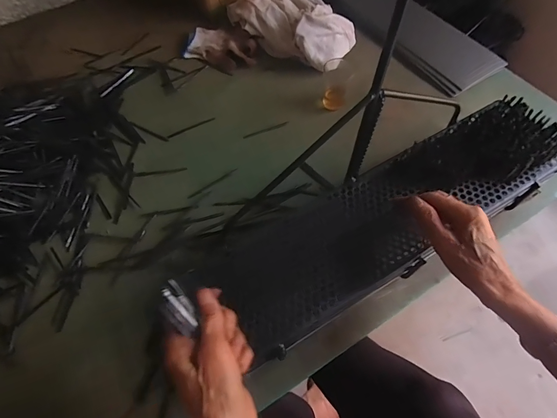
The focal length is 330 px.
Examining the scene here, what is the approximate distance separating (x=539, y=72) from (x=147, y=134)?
1752 millimetres

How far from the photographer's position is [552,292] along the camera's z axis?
43.69 inches

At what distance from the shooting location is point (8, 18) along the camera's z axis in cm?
80.8

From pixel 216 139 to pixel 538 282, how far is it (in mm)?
1173

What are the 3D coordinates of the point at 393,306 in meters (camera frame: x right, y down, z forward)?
(0.173, 0.147, 0.504)

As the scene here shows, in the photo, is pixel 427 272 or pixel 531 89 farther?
pixel 531 89

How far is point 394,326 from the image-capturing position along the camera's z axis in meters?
1.008

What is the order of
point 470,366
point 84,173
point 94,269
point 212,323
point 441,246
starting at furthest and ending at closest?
point 470,366
point 84,173
point 94,269
point 441,246
point 212,323

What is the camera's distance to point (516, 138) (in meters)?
0.469

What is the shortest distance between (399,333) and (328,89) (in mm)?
745

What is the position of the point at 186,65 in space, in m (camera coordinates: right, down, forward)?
(-0.201, -0.314, 0.734)

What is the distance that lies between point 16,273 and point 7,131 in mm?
247

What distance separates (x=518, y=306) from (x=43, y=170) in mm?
720

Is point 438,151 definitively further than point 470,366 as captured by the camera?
No

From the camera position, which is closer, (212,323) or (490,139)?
(212,323)

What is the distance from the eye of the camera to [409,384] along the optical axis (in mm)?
493

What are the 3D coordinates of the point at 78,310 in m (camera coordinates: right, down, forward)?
(-0.293, 0.149, 0.491)

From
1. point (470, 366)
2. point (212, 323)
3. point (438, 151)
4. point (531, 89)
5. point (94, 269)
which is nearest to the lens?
point (212, 323)

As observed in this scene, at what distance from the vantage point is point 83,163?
60.1 cm

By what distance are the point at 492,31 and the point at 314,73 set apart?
71.2 centimetres

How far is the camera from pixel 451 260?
1.170 feet

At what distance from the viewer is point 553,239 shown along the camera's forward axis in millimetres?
1165

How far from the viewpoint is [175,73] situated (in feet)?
2.384
